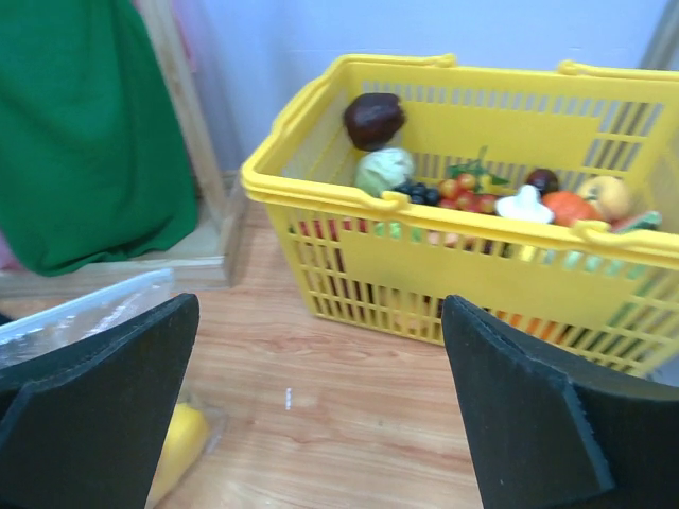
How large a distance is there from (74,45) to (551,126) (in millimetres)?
590

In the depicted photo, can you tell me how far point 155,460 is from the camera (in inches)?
4.62

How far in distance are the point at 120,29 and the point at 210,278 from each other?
0.337 m

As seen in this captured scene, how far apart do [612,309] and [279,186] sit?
0.312 meters

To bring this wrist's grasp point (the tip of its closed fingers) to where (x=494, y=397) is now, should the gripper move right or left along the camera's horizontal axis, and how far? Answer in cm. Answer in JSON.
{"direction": "right", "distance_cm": 4.6}

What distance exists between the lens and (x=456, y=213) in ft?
1.080

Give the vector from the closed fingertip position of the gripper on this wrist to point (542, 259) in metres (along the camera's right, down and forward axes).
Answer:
(0.181, -0.013, 0.199)

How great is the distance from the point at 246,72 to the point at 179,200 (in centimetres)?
23.4

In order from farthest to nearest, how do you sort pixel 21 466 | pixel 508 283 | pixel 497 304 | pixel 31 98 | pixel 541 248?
1. pixel 31 98
2. pixel 497 304
3. pixel 508 283
4. pixel 541 248
5. pixel 21 466

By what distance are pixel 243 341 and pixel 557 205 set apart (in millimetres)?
427

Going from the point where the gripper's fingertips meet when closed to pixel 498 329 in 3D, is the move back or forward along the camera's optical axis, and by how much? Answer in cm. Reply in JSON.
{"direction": "back", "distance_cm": 4.0}

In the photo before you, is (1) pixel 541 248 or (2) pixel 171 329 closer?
(2) pixel 171 329

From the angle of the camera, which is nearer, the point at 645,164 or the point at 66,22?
the point at 66,22

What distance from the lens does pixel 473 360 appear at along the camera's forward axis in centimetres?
11.8

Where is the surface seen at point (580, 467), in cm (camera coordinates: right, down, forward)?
(4.0, 3.5, 6.7)

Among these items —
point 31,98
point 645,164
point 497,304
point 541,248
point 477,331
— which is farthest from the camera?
point 645,164

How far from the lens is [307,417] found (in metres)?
0.458

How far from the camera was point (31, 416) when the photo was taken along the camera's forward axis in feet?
0.225

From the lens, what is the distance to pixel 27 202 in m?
0.476

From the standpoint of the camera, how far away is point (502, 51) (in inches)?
23.02

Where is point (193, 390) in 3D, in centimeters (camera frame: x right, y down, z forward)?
(-17.0, 16.5, 48.9)

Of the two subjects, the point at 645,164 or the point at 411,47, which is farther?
the point at 411,47

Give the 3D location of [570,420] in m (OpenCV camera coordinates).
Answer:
(0.040, 0.029, 0.070)

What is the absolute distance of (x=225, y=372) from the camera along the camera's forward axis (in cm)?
50.4

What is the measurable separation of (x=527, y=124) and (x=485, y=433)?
536 millimetres

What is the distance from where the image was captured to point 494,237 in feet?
1.074

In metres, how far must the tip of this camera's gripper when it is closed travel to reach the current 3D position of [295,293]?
0.443
